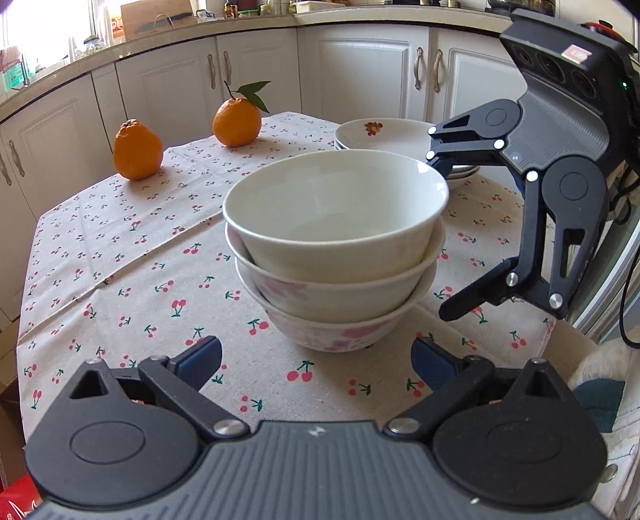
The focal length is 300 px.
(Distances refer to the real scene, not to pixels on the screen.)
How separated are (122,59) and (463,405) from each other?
114.0cm

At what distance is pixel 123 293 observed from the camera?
0.216m

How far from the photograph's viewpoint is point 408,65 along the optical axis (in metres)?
0.746

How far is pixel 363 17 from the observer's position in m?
0.701

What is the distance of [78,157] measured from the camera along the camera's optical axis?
0.711 metres

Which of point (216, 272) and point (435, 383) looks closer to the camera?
point (435, 383)

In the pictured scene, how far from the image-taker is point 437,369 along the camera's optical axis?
113 millimetres

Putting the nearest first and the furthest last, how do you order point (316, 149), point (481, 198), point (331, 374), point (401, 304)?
point (401, 304) < point (331, 374) < point (481, 198) < point (316, 149)

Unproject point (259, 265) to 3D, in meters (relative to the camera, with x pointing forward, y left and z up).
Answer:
(0.124, 0.024, 0.002)

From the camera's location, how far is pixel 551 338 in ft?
0.554

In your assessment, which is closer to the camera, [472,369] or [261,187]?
[472,369]

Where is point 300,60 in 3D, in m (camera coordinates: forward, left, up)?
(1.070, 0.073, 0.911)

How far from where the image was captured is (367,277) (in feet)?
0.366

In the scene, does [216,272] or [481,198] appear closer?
[216,272]

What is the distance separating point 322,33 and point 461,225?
108.8 centimetres

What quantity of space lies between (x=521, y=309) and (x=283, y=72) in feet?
4.183

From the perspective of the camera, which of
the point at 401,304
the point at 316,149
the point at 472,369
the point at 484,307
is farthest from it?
the point at 316,149

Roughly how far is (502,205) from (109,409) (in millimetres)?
378

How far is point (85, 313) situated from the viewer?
19.6cm

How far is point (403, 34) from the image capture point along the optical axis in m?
0.681

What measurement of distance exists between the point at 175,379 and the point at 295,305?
0.200 ft

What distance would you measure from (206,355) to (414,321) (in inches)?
5.18

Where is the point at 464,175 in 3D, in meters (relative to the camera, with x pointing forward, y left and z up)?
(0.274, -0.153, 0.098)
